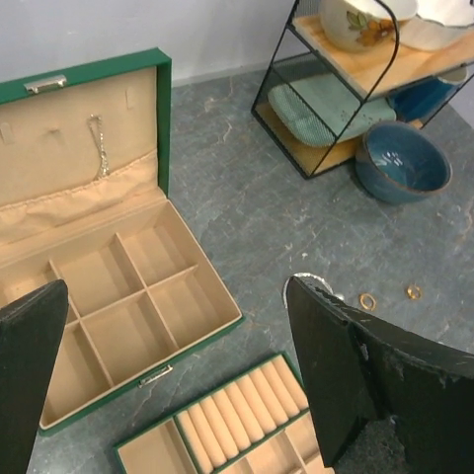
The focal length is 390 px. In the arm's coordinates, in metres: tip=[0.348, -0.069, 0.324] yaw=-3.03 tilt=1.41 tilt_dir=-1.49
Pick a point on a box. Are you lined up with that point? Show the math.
Box: at (42, 168)
Going straight down, the gripper lands at: (136, 399)
Error right in the picture ≈ -0.107 m
Error up in the picture ≈ 0.188 m
Picture right, in the arm's axes = (cos(yaw), sin(yaw)) = (cos(-3.03), sin(-3.03)) = (-0.994, -0.111)
Picture up, in the arm's axes = (-sin(yaw), cos(yaw)) = (0.111, -0.994)
Move = error right × picture right + error up × picture up = -0.107 × (-0.994, -0.111) + 0.188 × (0.111, -0.994) = (0.127, -0.175) m
Goal = tip + move = (0.348, -0.069) + (0.127, -0.175) = (0.475, -0.244) m
Distance to move = √(0.127² + (-0.175)²) = 0.216 m
Lined up (within 0.02 m)? 0.216 ≥ 0.02, so no
